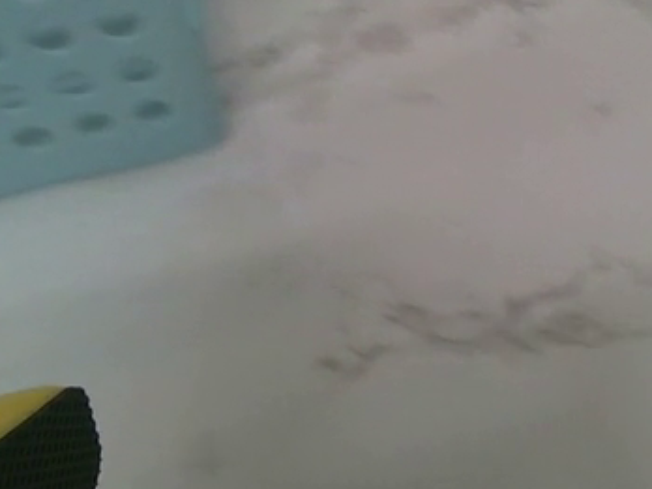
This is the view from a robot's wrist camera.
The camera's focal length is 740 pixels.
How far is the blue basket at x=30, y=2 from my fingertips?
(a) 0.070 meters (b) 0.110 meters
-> b
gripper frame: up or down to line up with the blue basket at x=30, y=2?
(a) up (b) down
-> a
